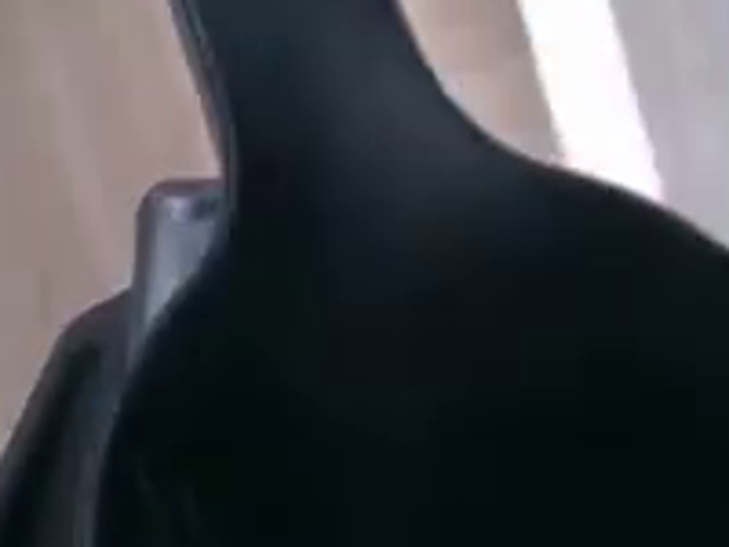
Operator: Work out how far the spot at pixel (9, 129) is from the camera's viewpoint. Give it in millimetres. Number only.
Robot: 499
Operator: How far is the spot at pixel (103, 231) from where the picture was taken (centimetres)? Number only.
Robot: 52.9
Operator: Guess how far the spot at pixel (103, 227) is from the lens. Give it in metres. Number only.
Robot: 0.530
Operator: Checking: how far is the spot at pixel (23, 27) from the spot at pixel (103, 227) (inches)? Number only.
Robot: 3.7
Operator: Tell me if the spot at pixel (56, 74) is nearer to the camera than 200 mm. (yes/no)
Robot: No.
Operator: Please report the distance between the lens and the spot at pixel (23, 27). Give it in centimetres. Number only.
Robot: 52.3
